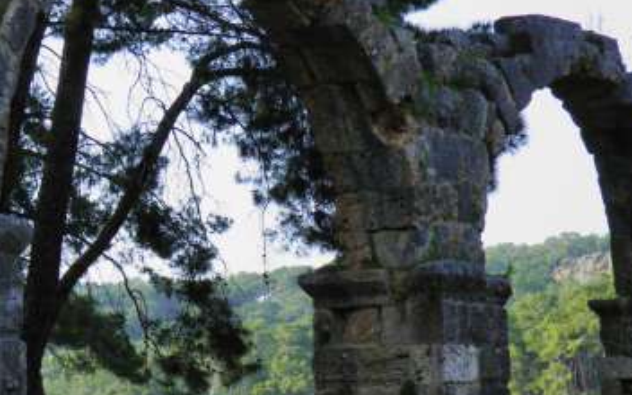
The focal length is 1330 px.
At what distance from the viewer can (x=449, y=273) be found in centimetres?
973

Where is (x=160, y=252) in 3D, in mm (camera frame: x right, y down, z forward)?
(-1646, 581, 14029)

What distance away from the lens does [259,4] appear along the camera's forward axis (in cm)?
994

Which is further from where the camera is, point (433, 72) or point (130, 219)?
point (130, 219)

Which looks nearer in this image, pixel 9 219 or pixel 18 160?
pixel 9 219

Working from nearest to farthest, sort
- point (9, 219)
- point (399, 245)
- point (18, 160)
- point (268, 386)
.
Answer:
point (9, 219)
point (399, 245)
point (18, 160)
point (268, 386)

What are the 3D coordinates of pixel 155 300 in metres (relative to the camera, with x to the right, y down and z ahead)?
(-1.91, 1.23, 15.75)

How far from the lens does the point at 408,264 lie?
995 cm

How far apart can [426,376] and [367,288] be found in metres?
0.79

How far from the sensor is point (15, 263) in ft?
21.8

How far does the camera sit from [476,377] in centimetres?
996

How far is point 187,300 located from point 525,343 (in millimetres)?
48330

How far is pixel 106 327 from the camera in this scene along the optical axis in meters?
16.0

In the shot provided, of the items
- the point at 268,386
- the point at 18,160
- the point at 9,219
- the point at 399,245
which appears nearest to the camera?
the point at 9,219

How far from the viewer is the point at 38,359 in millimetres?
12259

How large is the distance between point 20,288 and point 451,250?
428 centimetres

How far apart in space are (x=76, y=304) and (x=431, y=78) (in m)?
7.40

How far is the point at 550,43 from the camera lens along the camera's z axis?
11.9m

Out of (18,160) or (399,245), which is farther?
(18,160)

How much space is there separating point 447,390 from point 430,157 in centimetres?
177

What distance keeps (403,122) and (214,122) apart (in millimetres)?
4360

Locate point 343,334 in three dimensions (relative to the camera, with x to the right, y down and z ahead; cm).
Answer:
(21, 104, 1014)

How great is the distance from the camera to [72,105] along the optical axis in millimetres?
12425
